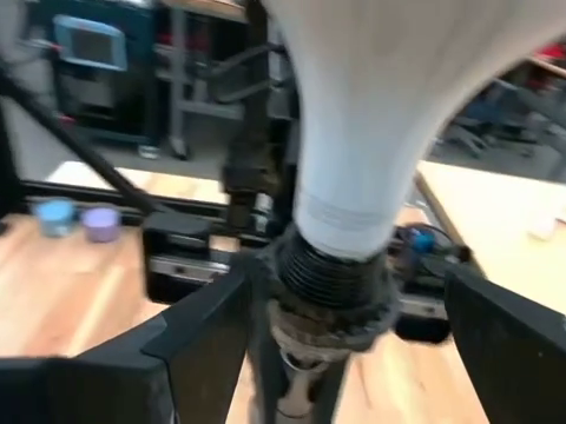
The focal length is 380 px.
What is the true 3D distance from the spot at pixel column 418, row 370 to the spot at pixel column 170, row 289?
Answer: Close to 38.8 cm.
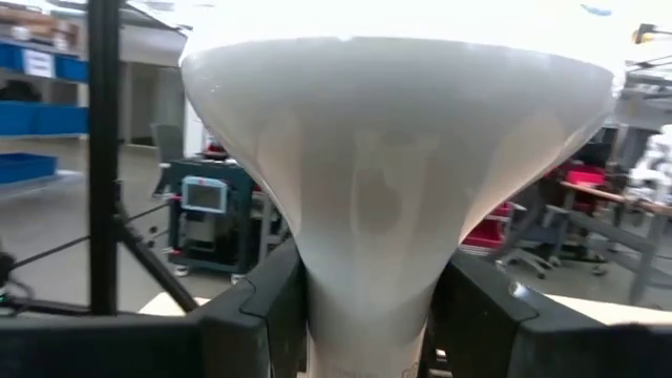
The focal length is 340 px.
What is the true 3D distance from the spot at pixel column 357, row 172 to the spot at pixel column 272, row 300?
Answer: Close to 2.9 cm.
